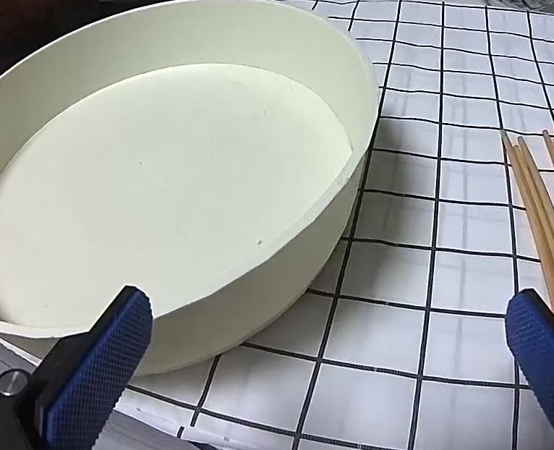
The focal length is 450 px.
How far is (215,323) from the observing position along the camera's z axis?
6.42 inches

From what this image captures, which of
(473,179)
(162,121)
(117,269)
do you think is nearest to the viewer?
(117,269)

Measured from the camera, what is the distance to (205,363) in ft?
0.68

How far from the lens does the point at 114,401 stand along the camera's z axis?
9.2 centimetres

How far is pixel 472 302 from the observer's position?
0.21m

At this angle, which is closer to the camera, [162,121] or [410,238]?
[410,238]

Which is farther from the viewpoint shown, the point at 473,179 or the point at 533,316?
the point at 473,179

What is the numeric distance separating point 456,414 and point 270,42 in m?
0.28

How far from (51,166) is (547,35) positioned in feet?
1.54

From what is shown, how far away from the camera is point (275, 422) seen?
0.597ft

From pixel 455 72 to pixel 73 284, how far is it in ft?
1.10

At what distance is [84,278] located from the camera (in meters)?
0.22

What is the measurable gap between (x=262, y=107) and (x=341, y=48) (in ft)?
0.25

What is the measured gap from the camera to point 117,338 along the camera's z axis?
0.10 meters

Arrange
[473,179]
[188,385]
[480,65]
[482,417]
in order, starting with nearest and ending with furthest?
[482,417], [188,385], [473,179], [480,65]

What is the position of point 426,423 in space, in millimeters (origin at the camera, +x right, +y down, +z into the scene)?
(61, 88, 171)

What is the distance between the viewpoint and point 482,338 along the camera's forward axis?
196 mm

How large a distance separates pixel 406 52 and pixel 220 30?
0.563ft

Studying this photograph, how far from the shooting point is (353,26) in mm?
411

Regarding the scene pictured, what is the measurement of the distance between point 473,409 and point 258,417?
0.10 meters

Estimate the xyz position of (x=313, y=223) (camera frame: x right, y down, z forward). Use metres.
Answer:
(0.013, 0.000, 0.160)

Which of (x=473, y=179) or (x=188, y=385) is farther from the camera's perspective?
(x=473, y=179)

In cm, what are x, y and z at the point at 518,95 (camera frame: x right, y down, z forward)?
(19.9, -10.3, 31.5)
